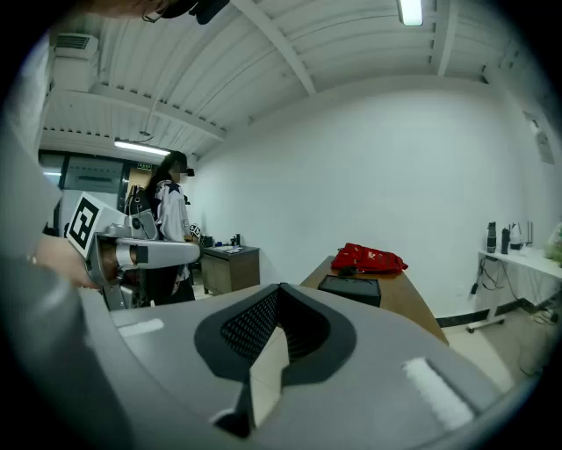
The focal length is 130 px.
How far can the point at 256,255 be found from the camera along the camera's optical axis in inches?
67.30

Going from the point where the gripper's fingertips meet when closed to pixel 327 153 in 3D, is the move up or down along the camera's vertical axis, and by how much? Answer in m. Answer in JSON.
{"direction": "up", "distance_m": 0.769}

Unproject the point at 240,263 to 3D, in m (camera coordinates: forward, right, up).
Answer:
(1.480, -0.487, -0.476)

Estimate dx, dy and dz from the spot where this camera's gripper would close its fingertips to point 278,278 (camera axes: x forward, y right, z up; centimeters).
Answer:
(148.2, -3.0, -64.3)

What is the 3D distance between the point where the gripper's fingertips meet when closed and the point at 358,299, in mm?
473

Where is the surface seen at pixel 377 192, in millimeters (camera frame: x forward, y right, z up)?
(1014, 844, 271)

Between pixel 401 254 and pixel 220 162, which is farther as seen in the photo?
pixel 220 162

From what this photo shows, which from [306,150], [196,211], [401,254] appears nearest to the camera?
[401,254]

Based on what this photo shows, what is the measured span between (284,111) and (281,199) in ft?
4.135

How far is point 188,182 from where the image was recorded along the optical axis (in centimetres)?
308.9

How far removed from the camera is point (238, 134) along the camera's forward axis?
202.6 cm

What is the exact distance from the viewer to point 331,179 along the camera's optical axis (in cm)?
123.4

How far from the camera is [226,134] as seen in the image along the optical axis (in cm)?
222.8

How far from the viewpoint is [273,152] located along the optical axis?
5.272 feet

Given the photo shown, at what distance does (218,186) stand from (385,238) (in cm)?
262.2

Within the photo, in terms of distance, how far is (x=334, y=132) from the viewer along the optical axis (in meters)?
1.190

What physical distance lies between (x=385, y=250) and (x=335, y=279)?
78.3 centimetres

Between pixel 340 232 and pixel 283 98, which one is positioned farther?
pixel 283 98

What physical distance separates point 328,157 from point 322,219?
63.5 centimetres

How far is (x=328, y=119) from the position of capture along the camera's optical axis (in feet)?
3.959

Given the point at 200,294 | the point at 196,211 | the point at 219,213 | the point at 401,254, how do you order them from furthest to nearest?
the point at 196,211
the point at 219,213
the point at 200,294
the point at 401,254

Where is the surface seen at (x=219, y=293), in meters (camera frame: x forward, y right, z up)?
(1.543, -0.816, -0.932)

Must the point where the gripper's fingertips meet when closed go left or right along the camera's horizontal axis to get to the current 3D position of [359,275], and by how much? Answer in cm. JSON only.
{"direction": "right", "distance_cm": 48.6}

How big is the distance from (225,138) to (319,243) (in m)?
2.573

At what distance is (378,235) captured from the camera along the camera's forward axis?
3.334 ft

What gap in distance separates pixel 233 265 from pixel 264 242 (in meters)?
0.500

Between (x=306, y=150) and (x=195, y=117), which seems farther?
(x=195, y=117)
